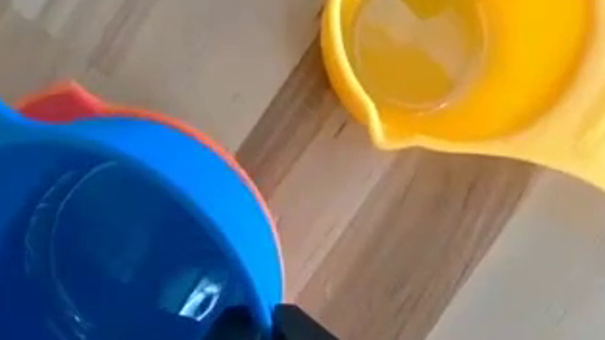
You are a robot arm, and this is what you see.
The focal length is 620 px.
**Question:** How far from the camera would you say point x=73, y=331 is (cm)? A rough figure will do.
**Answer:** 13 centimetres

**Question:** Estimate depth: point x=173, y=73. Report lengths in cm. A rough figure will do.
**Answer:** 20 centimetres

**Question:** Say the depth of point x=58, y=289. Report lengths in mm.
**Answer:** 131 millimetres

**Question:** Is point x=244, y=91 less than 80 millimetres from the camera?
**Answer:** no

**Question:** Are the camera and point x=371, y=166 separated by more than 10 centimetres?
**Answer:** yes

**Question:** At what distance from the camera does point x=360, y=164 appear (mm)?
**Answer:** 211 millimetres

